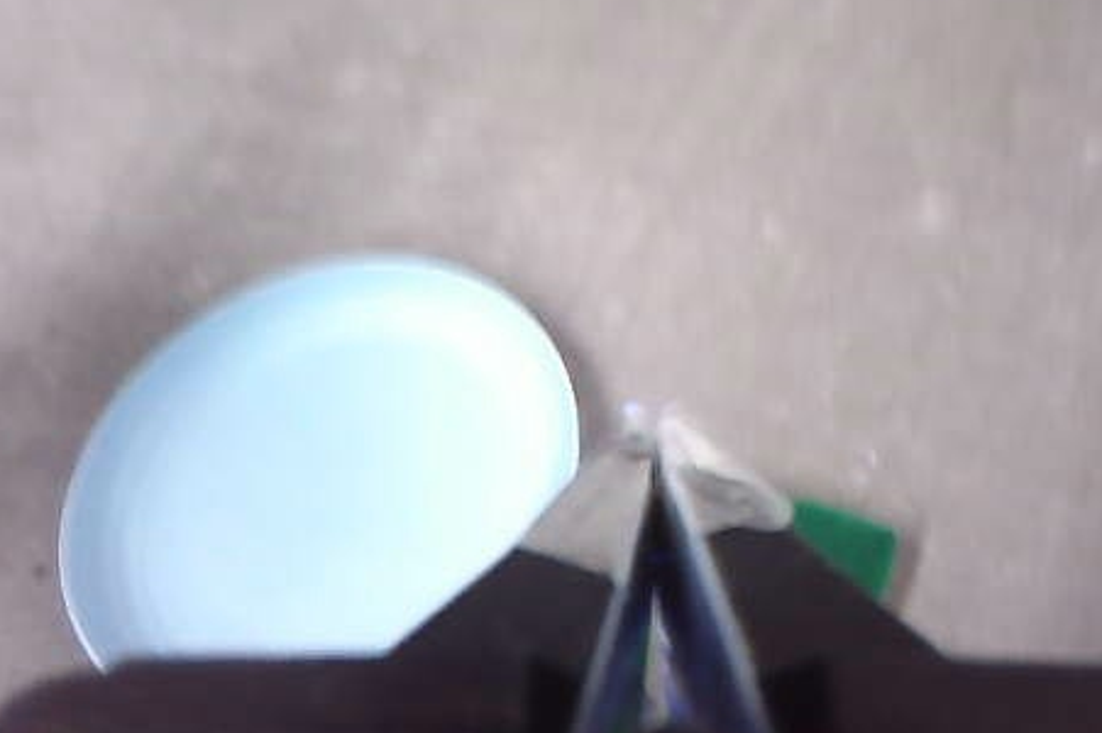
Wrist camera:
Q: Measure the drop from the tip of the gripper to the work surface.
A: 28.3 cm.
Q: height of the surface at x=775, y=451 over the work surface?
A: 0.0 cm.
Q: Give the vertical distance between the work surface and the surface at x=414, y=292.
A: 1.9 cm.
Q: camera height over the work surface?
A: 40.3 cm.
